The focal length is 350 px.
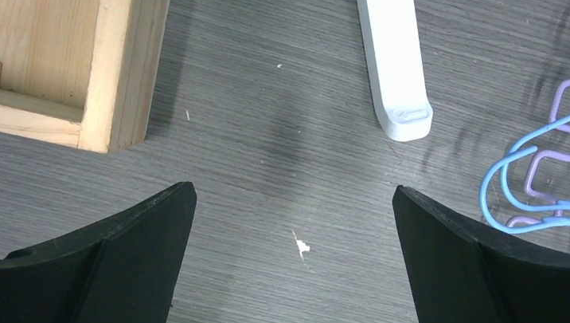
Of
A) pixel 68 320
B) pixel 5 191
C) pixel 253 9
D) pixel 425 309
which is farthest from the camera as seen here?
pixel 5 191

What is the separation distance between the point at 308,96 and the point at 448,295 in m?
0.161

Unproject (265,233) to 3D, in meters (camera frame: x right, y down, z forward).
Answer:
(-0.014, 0.051, 0.248)

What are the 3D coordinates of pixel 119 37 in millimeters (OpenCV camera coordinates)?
(-84, -63, 174)

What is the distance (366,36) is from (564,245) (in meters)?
0.215

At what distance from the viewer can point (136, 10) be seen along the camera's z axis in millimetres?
178

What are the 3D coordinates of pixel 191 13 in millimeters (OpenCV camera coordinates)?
(-61, -96, 222)

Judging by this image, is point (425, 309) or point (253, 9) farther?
point (253, 9)

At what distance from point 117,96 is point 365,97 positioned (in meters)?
0.151

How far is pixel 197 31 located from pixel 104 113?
8.2 centimetres

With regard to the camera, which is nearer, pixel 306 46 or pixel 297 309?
pixel 306 46

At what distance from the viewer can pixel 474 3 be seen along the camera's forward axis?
0.219 meters

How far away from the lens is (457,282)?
89 millimetres

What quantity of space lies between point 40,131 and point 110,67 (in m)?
0.051

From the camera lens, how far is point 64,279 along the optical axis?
70mm

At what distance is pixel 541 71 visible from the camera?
22.6cm

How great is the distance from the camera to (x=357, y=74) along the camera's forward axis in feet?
0.748

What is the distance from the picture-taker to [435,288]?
4.08 inches

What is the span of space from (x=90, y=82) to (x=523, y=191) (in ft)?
0.942

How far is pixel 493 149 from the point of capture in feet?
0.775

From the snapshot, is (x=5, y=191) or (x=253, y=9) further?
(x=5, y=191)

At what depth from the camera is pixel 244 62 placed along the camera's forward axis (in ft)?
0.745

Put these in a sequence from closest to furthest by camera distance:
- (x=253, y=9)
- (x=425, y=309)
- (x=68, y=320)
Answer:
(x=68, y=320)
(x=425, y=309)
(x=253, y=9)
